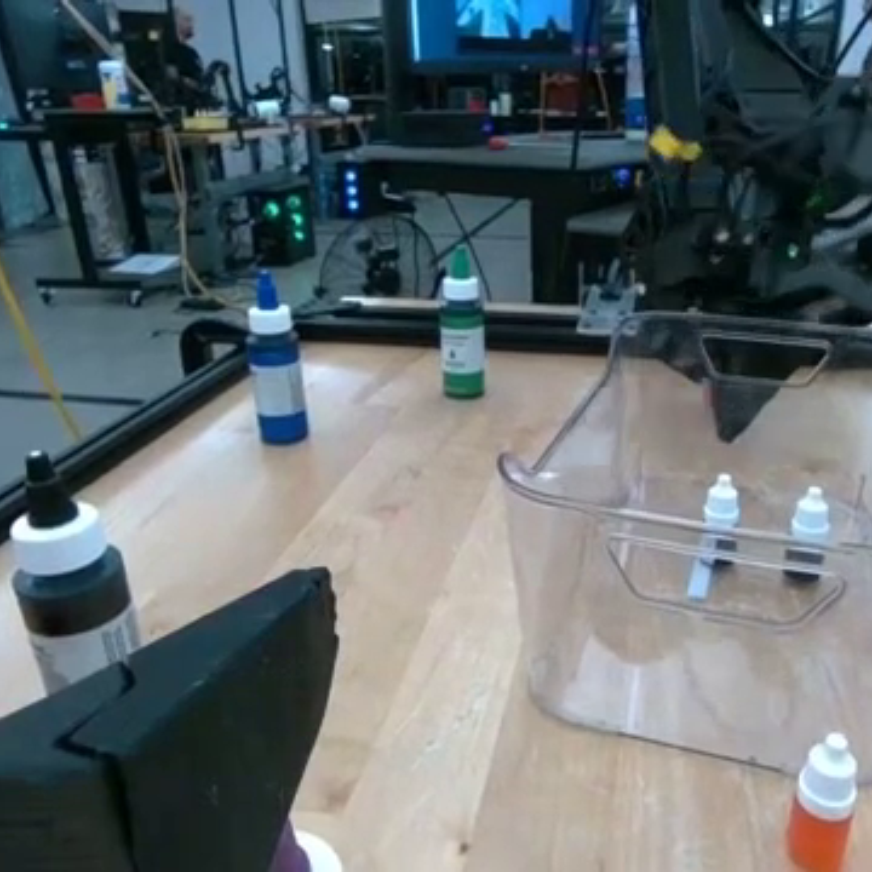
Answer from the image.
Operator: If this photo were printed on thin paper, held up to a light and viewed from the back, on which side would the container at pixel x=730, y=677 be: right or left? Format: JSON
Robot: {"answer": "left"}
Operator: Which direction of camera yaw, right or left, would take the container at pixel x=730, y=677 farther from the middle of the image? Format: JSON
Robot: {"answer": "left"}
